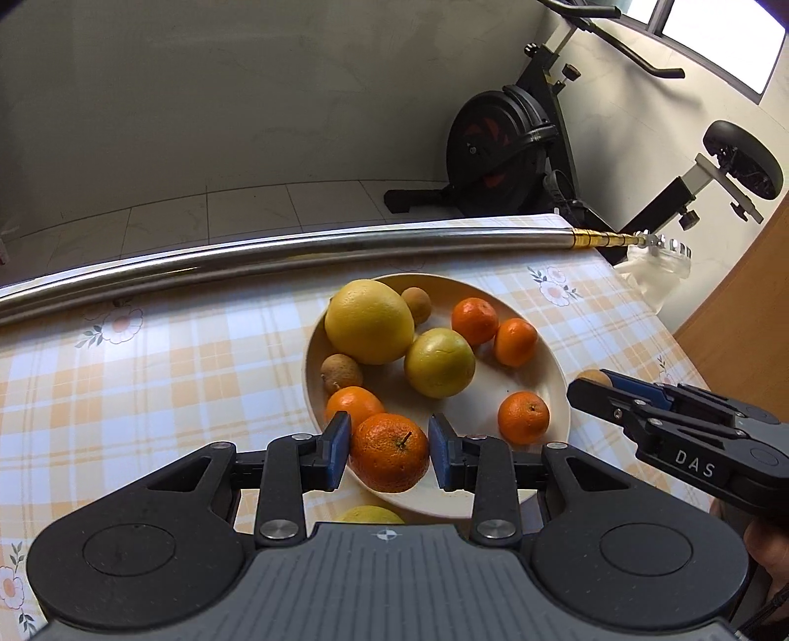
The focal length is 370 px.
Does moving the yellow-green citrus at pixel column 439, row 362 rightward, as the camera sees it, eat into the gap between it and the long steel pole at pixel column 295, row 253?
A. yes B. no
B. no
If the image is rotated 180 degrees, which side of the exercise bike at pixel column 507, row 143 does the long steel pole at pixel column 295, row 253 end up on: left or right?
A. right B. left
A. right
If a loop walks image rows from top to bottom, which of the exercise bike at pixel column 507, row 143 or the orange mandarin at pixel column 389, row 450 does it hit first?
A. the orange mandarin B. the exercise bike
B. the exercise bike
